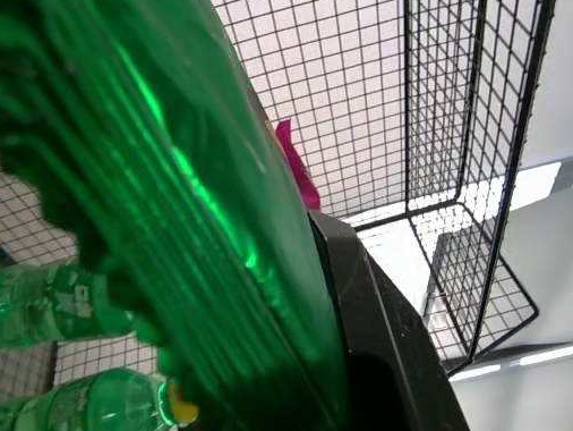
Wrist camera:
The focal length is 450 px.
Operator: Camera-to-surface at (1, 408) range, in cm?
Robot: about 30.5 cm
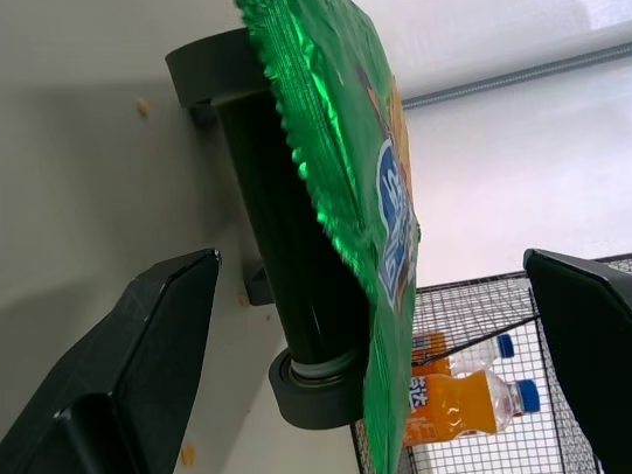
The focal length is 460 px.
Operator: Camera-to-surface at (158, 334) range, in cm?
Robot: about 7.3 cm
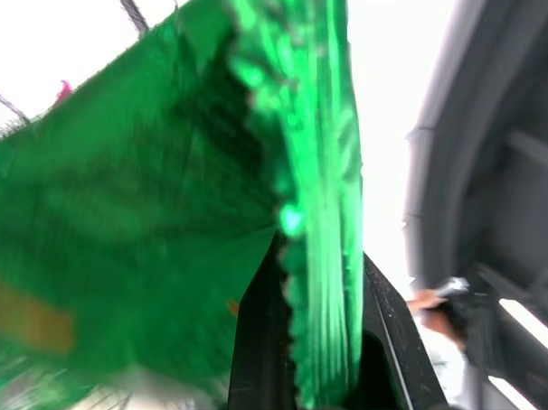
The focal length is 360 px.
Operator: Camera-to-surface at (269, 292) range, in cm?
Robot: about 6.9 cm
